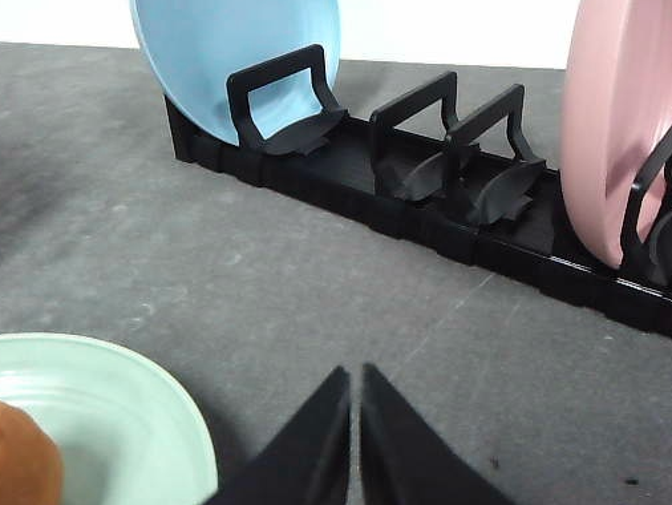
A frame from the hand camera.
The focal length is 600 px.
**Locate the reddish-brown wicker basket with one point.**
The camera can't see the reddish-brown wicker basket from here.

**Of the spot at (292, 331) and the spot at (234, 444), which has the smaller depth?**
That's the spot at (234, 444).

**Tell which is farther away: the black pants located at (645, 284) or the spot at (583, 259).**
I can't tell, because I don't see any black pants.

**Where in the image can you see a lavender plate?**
I can't see the lavender plate here.

**The blue plate is how far from the camera in mm?**
It's about 470 mm away.

**Locate the green plate and estimate the distance from the camera (mm).**
(130, 417), 260 mm

